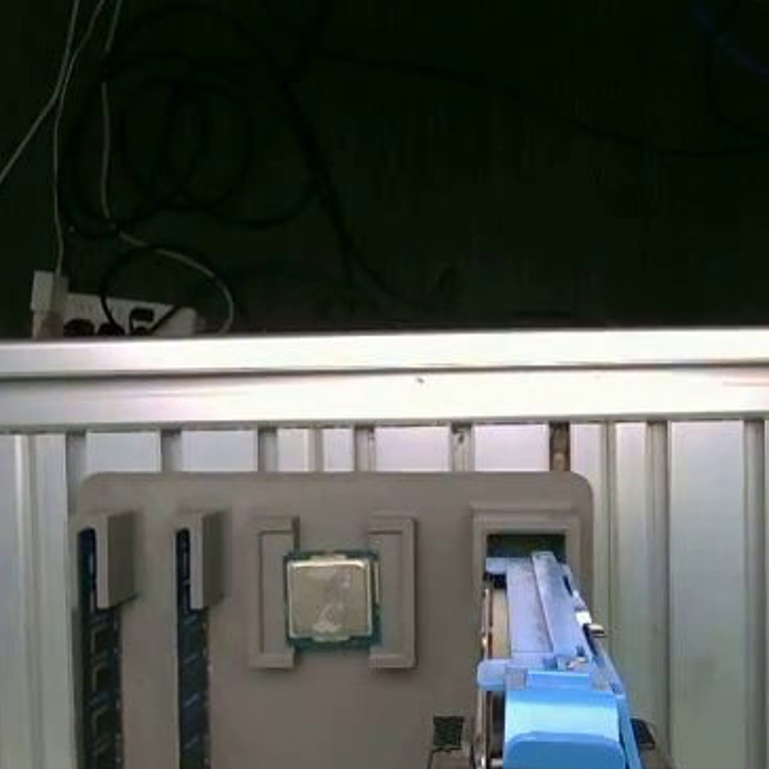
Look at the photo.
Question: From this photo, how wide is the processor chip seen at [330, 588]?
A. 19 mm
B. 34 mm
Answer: B.

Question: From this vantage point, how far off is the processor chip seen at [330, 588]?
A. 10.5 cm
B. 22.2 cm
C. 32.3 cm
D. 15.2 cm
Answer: C.

